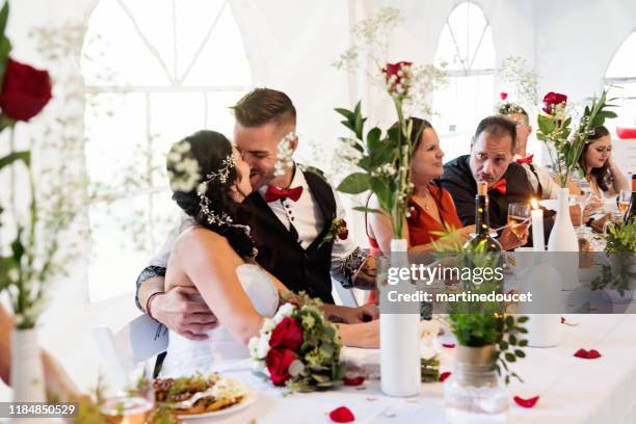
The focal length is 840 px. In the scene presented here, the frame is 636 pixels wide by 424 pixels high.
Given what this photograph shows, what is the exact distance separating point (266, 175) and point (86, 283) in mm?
824

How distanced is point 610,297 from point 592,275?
10 centimetres

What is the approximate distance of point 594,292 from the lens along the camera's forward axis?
8.63ft

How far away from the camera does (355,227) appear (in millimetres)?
4598

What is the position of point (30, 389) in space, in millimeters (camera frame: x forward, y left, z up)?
(1142, 389, -240)

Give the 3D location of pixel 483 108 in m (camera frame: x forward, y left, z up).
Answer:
(6.95, -1.36, 0.85)

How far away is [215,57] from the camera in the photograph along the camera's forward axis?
400cm

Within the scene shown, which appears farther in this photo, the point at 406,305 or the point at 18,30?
the point at 18,30

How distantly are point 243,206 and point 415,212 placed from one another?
3.04ft

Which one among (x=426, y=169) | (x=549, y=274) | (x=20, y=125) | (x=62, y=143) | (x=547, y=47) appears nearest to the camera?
(x=62, y=143)

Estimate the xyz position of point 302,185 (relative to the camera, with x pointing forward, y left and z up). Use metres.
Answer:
(3.09, 0.06, 0.10)

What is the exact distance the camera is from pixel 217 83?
4.02m

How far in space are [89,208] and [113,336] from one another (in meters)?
1.04

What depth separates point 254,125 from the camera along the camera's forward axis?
9.15ft

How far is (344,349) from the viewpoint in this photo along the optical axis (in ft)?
6.24

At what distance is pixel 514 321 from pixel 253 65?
8.50ft

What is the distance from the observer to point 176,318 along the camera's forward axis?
237 centimetres

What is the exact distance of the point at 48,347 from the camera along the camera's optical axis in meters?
2.88

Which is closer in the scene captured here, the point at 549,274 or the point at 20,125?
the point at 549,274

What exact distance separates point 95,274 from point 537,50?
221 inches

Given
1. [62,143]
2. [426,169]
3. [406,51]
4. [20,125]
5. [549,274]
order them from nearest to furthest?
[62,143] → [549,274] → [20,125] → [426,169] → [406,51]

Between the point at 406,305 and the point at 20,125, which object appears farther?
the point at 20,125

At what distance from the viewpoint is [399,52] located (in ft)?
17.1
